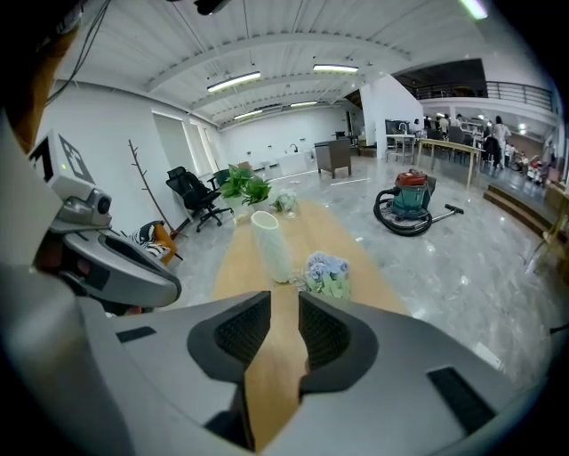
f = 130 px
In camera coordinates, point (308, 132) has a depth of 503 cm.
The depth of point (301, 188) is 255 cm.
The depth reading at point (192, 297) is 95 cm.
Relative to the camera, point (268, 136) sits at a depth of 503 cm.
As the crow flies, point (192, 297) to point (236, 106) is 576 cm.
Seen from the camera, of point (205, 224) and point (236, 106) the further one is point (236, 106).
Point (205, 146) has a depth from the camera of 406 cm.
